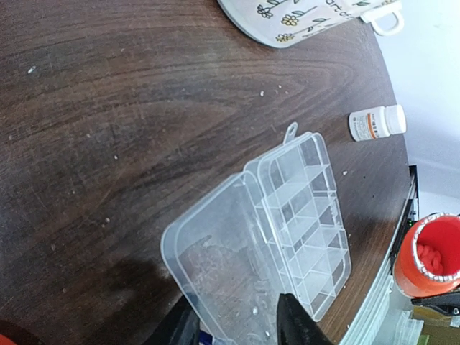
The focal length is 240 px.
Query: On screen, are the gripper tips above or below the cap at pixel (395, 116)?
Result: Below
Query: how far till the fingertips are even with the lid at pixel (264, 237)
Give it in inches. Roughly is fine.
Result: 2 in
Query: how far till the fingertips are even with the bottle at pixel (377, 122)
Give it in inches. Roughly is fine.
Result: 6 in
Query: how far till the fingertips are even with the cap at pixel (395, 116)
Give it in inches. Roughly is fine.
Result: 6 in
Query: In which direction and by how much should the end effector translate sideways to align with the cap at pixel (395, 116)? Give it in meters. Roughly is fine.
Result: 0.15 m right
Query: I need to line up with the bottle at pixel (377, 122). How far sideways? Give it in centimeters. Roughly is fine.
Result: 14 cm right
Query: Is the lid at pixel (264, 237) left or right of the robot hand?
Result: Right
